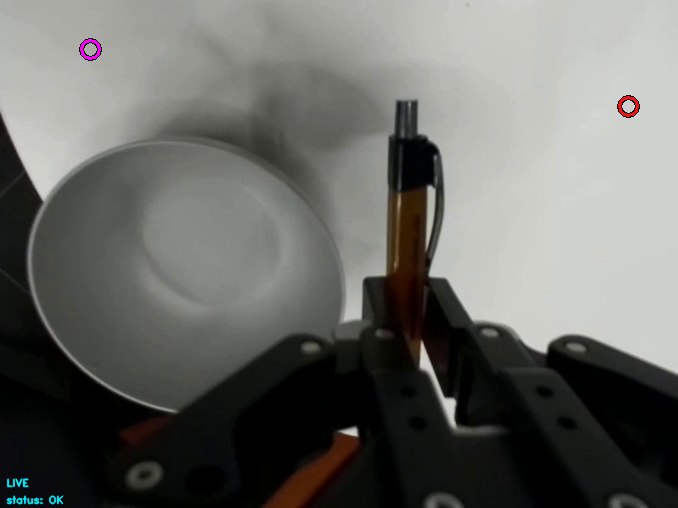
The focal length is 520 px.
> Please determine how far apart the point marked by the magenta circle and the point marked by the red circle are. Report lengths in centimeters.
30.5 cm
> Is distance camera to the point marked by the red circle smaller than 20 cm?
nope
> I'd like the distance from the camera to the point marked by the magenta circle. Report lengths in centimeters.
28.0 cm
